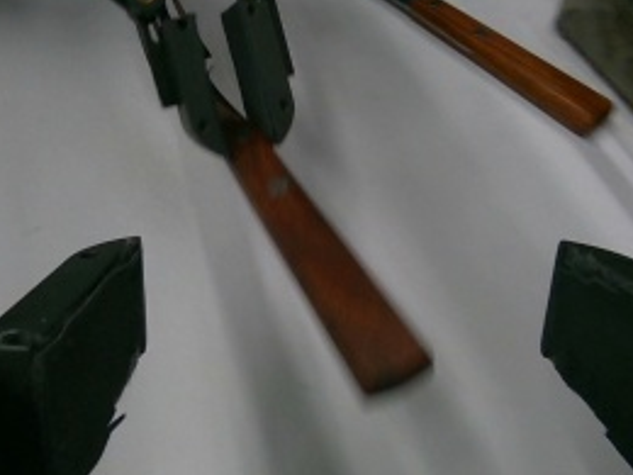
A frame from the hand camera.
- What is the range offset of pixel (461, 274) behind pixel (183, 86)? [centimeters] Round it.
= 4
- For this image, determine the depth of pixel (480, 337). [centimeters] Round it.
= 16
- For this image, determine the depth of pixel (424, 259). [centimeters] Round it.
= 18
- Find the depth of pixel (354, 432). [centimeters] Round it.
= 15
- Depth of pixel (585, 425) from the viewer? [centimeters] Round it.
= 15
